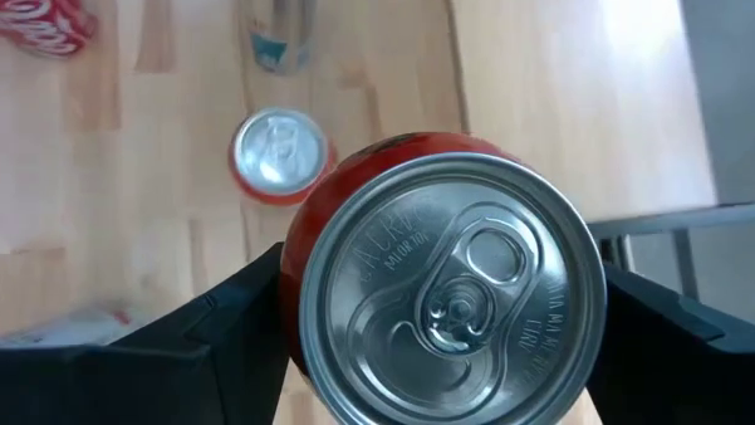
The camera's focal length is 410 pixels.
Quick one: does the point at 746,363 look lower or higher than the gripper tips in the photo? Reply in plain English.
In the photo, the point at 746,363 appears lower than the gripper tips.
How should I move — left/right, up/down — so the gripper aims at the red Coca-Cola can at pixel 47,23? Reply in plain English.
The planar move that aligns the end effector with the red Coca-Cola can at pixel 47,23 is 25.9 cm to the left and 6.8 cm up.
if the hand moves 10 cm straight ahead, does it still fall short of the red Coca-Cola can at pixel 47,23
yes
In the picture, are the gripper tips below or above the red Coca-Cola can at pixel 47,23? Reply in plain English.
In the picture, the gripper tips are below the red Coca-Cola can at pixel 47,23.
